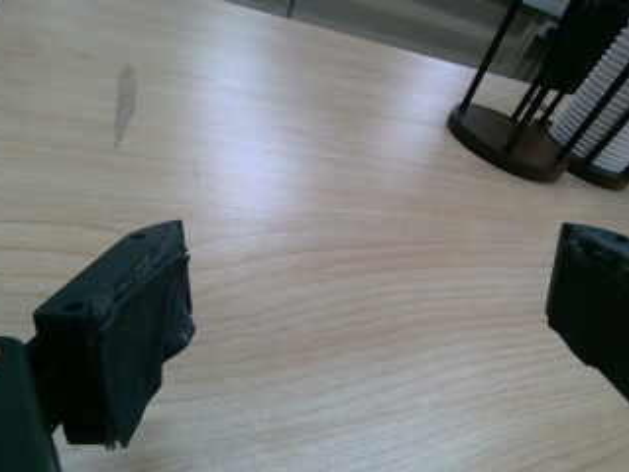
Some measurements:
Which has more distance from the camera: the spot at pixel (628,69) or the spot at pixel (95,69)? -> the spot at pixel (628,69)
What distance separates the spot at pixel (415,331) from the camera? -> 6.7 in
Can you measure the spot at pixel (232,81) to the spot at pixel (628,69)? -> 11.5 in
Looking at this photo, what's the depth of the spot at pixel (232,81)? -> 11.5 in
